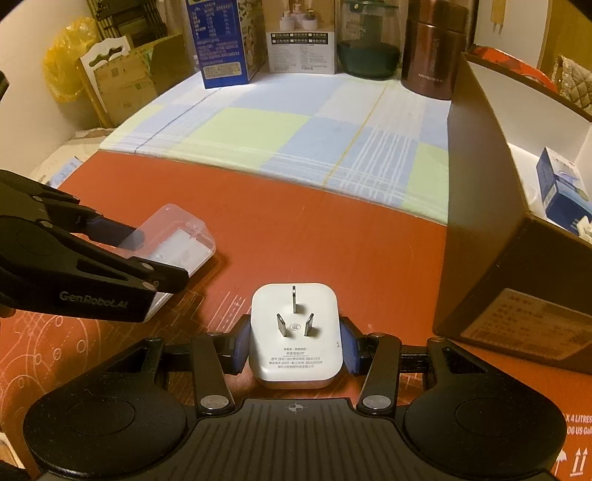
Tell me by how much the surface at <196, 330> is farther from the camera than the surface at <474, 307>.
about 2 inches

Could you tell me how far apart the surface at <285, 42> and the surface at <72, 209> really are?
about 19 inches

Estimate the camera's range to the surface at <72, 209>.
about 6 inches

Between the surface at <474, 333> and the surface at <461, 361>, which is further from where the shot was taken?
the surface at <474, 333>

Which of the surface at <128, 64> and the surface at <285, 42> is at the front, depth-wise?
the surface at <285, 42>

Give an estimate of the distance between the surface at <474, 333> and the surface at <128, 64>.
about 53 inches

How much distance lies between the surface at <474, 307> and the surface at <196, 330>, point to point?
about 7 inches

